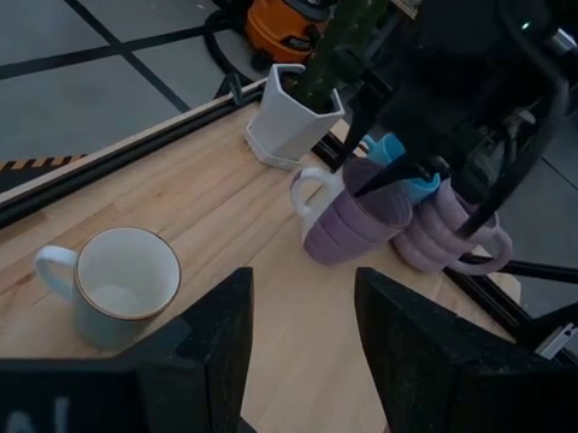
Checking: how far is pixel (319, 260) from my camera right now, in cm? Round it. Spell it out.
Forty-three centimetres.
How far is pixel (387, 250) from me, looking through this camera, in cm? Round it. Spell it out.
Fifty-one centimetres.
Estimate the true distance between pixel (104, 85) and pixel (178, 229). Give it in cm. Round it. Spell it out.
One hundred sixty-five centimetres.
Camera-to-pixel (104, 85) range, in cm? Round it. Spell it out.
One hundred eighty-six centimetres.
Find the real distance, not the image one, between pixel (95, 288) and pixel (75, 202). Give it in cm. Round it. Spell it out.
Twenty-one centimetres.
